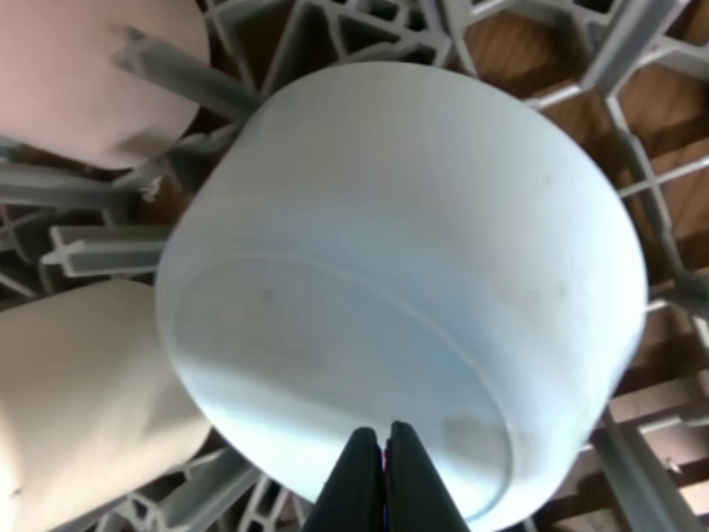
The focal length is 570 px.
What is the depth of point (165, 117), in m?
0.191
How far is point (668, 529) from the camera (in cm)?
12.1
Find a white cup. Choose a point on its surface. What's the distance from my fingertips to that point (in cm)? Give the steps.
Where the fingertips would meet: at (370, 474), depth ≈ 9.5 cm
White cup: at (402, 280), depth ≈ 10.1 cm
Forward = object depth − fingertip depth = 10.1 − 9.5 = 0.6 cm
Right of the fingertips ≈ 0.6 cm
Down from the fingertips ≈ -3.2 cm
Straight-line distance = √(forward² + right² + down²) = √(0.6² + 0.6² + (-3.2)²) = 3.3 cm
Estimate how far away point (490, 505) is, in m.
0.113
